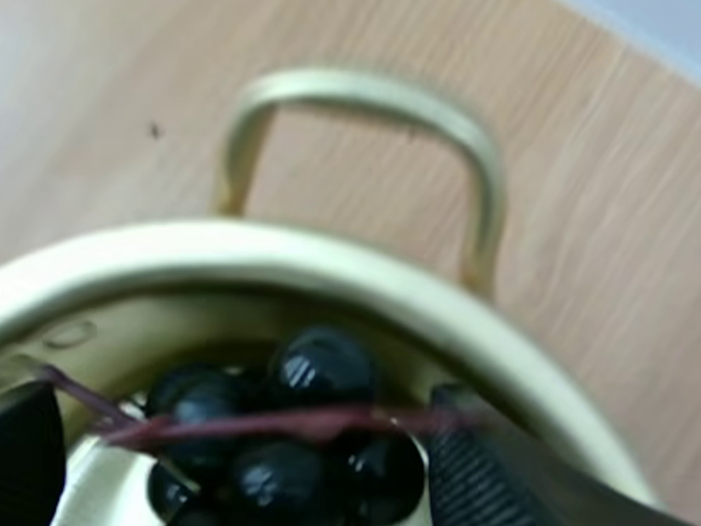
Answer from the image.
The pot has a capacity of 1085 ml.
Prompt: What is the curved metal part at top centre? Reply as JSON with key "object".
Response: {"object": "handle"}

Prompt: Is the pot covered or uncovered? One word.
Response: Uncovered

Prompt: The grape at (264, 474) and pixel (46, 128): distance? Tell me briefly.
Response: The vector from the grape at (264, 474) to pixel (46, 128) has a length of 148 millimetres.

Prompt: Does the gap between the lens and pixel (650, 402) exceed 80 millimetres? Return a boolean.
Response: true

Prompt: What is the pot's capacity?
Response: The pot's capacity is 1085 ml.

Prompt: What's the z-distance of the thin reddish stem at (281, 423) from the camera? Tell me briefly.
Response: The thin reddish stem at (281, 423) has a depth from the camera of 112 millimetres.

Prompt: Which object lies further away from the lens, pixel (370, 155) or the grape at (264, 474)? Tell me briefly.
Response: From the camera's viewpoint, the farther of pixel (370, 155) and the grape at (264, 474) is pixel (370, 155).

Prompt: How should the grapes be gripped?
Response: Gently, by the stem

